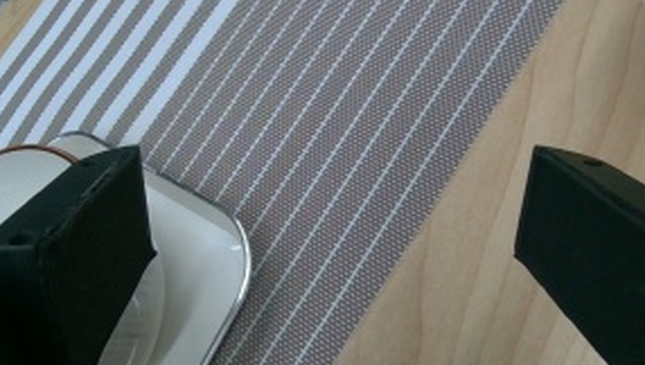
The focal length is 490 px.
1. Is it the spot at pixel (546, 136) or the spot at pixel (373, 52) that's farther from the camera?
the spot at pixel (373, 52)
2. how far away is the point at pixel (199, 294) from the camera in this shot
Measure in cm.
21.4 cm
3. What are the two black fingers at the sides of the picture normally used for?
gripping objects
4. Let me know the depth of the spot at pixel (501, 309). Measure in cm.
18.3 cm
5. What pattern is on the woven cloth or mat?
stripes
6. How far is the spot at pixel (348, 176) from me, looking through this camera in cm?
21.8 cm
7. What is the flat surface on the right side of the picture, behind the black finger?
a light wooden surface
